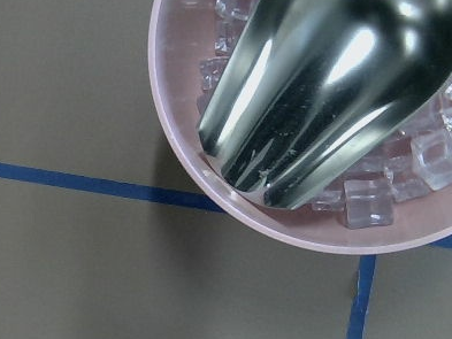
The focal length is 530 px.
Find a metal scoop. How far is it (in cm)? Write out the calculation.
Location: (344, 48)
Edges: (248, 25), (411, 113)
Span in pixels = sqrt((411 - 248)^2 + (113 - 25)^2) = 185 px
Real span: about 9.2 cm
Depth = focal length * real span / span in pixels = 530 * 9.2 / 185 = 26.4 cm
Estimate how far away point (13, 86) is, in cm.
36.7
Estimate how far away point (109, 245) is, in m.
0.363
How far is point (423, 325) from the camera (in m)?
0.344
